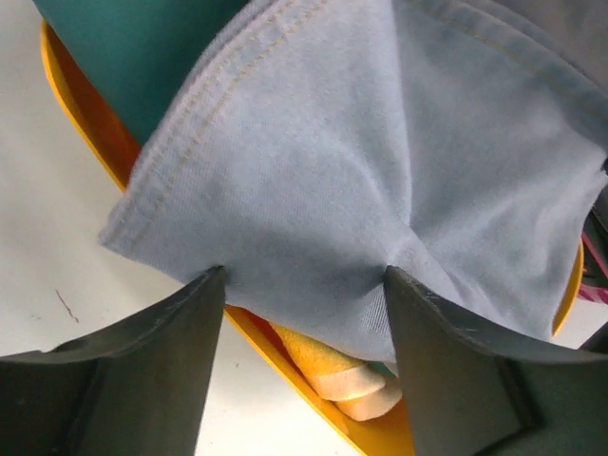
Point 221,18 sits 6.1 inches from the camera.
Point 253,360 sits 11.4 inches from the camera.
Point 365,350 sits 6.7 inches from the camera.
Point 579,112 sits 8.5 inches from the camera.
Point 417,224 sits 7.9 inches from the camera.
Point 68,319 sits 9.6 inches from the camera.
